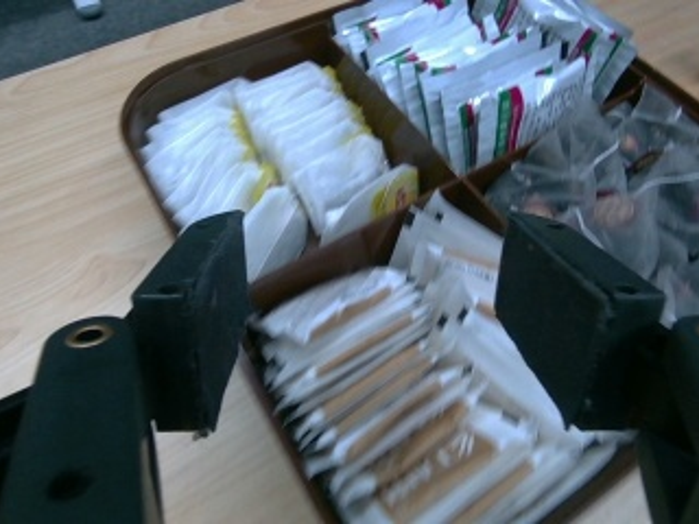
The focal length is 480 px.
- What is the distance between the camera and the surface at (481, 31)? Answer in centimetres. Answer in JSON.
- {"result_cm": 27.2}
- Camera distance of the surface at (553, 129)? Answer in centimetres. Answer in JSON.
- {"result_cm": 23.2}
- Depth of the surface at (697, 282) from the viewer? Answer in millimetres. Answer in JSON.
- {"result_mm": 191}
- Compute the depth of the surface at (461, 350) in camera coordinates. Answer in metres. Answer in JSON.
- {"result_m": 0.180}
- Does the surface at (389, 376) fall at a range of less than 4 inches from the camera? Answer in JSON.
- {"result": false}
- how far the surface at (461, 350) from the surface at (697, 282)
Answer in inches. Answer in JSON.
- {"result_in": 4.0}
